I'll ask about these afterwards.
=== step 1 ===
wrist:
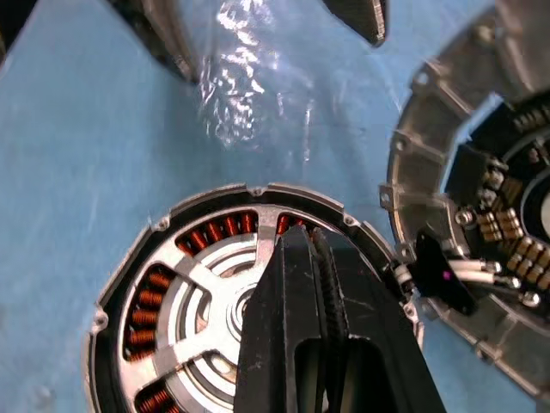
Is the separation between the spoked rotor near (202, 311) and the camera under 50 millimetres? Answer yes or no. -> no
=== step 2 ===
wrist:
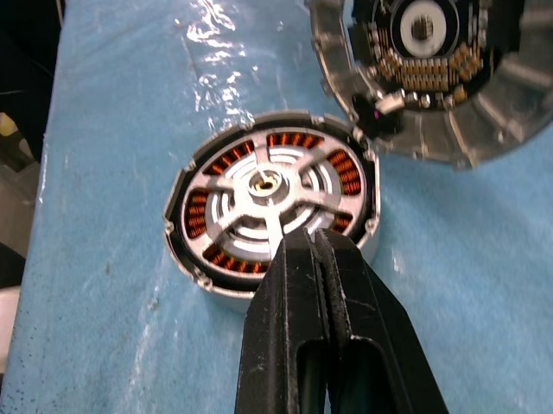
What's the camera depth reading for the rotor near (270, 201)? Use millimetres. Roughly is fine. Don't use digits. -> one hundred forty millimetres
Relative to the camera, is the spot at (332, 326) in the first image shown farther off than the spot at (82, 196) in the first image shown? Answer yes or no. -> no
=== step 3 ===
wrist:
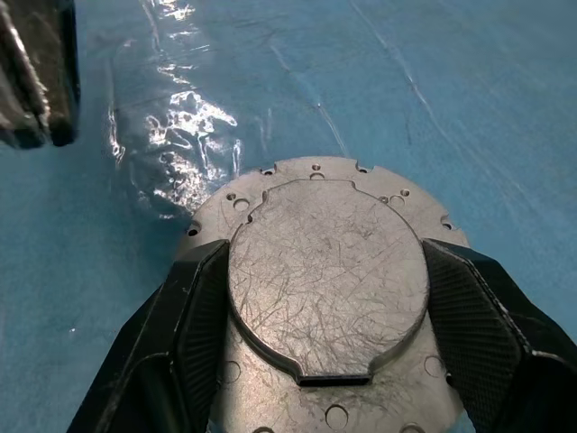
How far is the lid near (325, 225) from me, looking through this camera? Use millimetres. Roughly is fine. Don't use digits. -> one hundred one millimetres
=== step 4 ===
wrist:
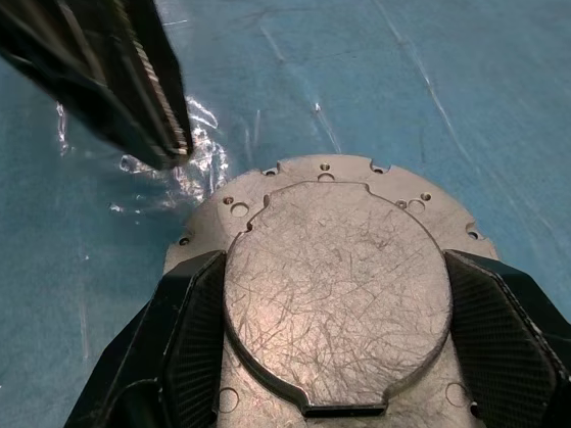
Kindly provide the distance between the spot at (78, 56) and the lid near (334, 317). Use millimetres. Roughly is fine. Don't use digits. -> sixty-seven millimetres
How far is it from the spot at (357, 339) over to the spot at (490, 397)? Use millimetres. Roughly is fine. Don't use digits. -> twenty-seven millimetres
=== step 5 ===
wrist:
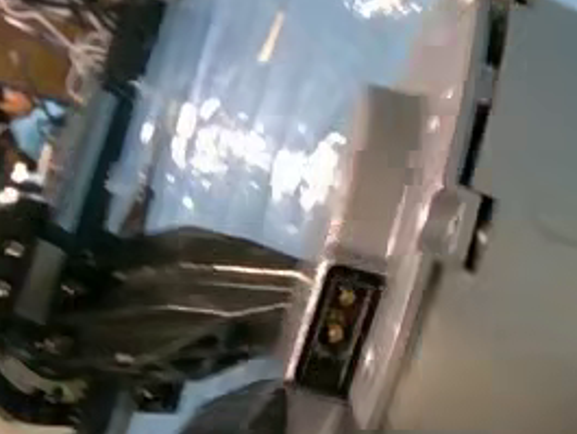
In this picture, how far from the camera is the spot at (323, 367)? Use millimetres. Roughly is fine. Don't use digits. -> one hundred millimetres
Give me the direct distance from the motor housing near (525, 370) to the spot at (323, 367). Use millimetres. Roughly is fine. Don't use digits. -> twenty-four millimetres
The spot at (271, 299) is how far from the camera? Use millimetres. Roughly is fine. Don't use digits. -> one hundred fifty-six millimetres
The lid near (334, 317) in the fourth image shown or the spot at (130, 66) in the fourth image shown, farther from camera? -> the lid near (334, 317) in the fourth image shown
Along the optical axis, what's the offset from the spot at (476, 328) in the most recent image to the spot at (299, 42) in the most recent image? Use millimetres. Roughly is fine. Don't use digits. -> two hundred sixty-one millimetres
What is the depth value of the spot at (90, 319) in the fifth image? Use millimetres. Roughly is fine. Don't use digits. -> one hundred ninety-one millimetres
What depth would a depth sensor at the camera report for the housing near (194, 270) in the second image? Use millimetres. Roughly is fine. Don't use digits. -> one hundred thirty-three millimetres
